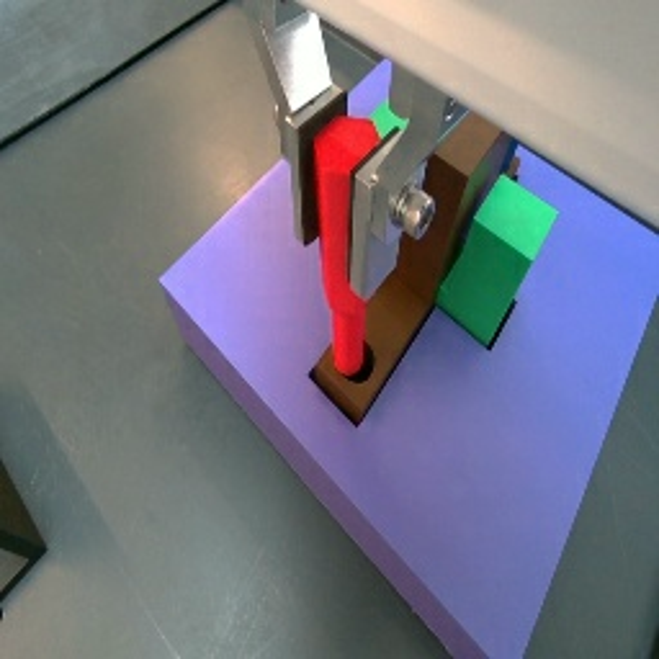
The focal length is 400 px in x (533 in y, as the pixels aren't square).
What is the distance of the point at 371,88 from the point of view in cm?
30.3

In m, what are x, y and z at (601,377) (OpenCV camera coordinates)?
(0.152, 0.020, 0.216)

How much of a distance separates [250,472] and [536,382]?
16.8 centimetres

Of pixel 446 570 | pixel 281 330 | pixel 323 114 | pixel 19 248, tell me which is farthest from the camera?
pixel 19 248

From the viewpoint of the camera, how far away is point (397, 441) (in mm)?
200

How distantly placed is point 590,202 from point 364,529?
0.223 m

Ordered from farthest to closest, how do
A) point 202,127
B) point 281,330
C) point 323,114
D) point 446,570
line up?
point 202,127 > point 281,330 > point 446,570 > point 323,114

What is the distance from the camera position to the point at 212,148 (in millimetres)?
361

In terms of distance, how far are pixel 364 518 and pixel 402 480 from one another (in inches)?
0.91

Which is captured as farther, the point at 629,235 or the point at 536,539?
the point at 629,235

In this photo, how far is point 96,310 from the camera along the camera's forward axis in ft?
0.953

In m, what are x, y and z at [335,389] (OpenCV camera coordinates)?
(0.007, 0.023, 0.204)

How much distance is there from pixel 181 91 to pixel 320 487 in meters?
0.327

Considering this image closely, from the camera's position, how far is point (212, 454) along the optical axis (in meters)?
0.251

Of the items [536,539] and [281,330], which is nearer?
[536,539]

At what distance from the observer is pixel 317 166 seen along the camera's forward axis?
132 millimetres

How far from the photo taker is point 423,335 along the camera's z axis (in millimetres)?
225

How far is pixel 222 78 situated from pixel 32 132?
7.04 inches

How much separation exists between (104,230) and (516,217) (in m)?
0.298

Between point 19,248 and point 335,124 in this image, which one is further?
point 19,248

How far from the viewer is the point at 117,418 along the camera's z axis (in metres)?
0.259

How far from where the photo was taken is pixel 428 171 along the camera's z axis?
0.566ft

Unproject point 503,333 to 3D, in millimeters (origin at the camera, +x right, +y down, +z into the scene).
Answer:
(103, 2, 227)
